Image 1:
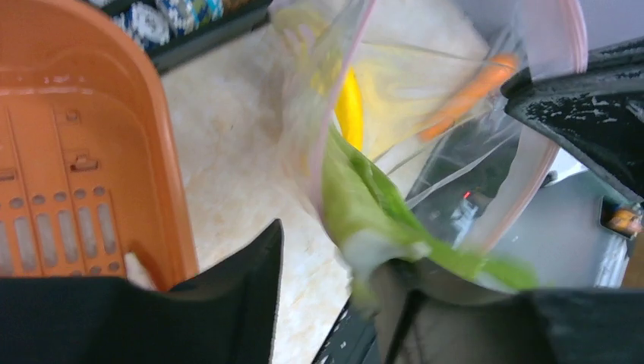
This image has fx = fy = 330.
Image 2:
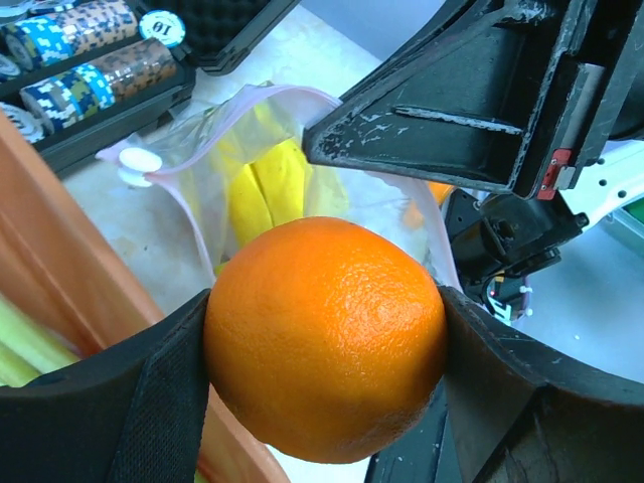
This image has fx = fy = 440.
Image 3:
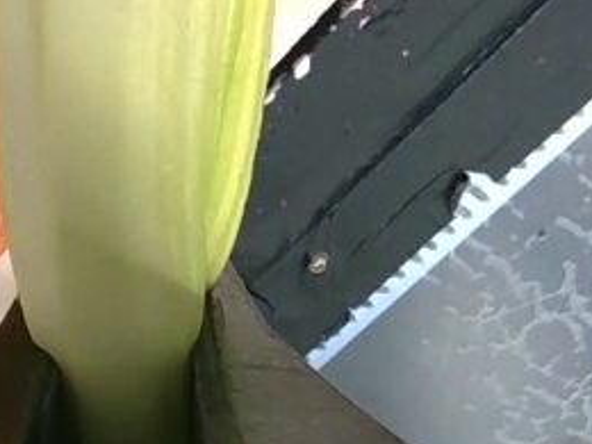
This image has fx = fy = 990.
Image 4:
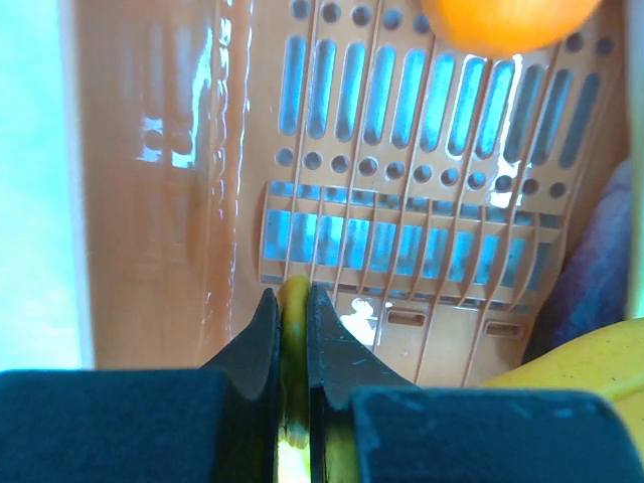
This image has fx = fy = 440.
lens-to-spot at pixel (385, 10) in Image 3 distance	39.6 cm
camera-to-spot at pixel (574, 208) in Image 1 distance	67.3 cm
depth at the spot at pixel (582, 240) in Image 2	65.1 cm
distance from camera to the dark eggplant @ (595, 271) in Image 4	24.7 cm
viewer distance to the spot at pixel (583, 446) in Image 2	6.1 cm
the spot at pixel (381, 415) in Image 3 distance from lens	53.8 cm
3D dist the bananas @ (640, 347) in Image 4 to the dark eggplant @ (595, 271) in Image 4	9.4 cm
